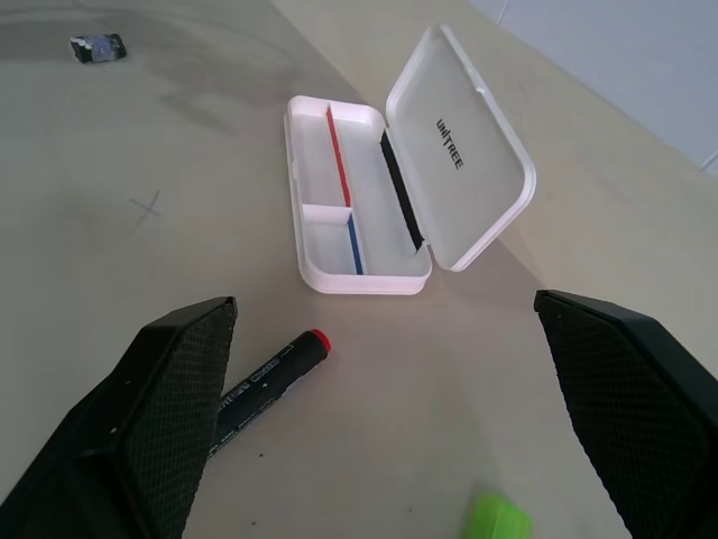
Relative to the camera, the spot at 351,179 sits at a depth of 36.1 centimetres.
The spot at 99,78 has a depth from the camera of 36.4 centimetres.
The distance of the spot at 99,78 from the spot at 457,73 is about 29.0 centimetres.
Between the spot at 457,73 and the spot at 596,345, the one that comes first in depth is the spot at 596,345.
